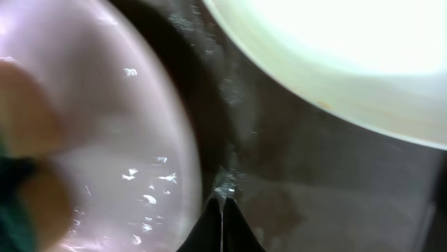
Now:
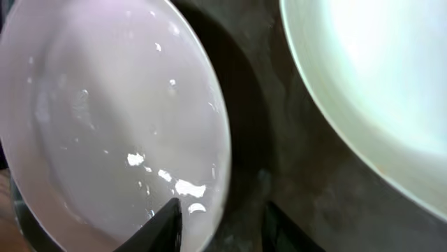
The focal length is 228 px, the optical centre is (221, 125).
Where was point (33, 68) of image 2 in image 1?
out of view
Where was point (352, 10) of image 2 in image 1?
out of view
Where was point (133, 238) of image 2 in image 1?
on the gripper
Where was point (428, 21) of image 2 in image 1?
out of view
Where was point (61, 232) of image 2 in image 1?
out of view
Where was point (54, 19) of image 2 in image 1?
out of view
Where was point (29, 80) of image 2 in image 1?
out of view
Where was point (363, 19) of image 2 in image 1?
out of view
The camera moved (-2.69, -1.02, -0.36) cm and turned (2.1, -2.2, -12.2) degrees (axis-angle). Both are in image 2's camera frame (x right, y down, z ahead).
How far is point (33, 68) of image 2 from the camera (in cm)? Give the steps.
Match in image 1: out of view, so can't triangulate
Estimated depth ≈ 15.3 cm
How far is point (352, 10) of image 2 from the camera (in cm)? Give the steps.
Match in image 1: out of view, so can't triangulate
Estimated depth ≈ 8.7 cm
